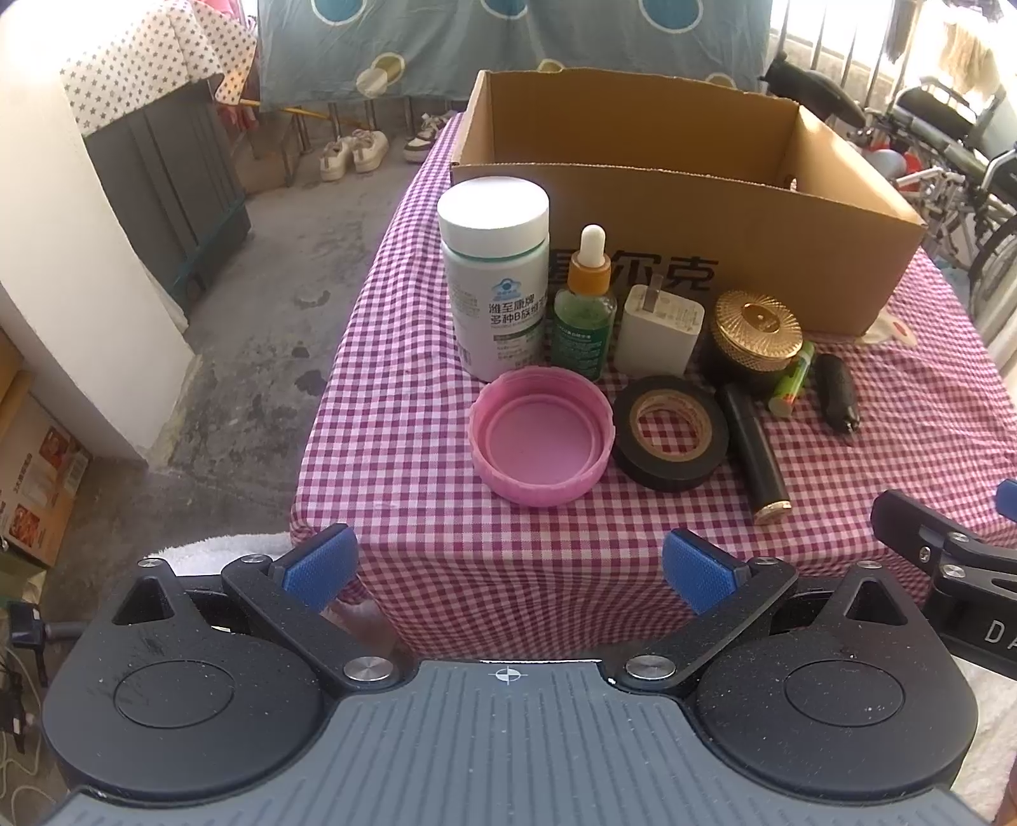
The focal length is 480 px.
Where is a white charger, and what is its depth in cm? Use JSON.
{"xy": [662, 325], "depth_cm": 22.6}
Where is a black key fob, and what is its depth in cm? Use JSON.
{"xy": [834, 385], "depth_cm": 24.2}
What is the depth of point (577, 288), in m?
0.210
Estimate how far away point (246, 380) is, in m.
0.848
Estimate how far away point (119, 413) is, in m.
0.642
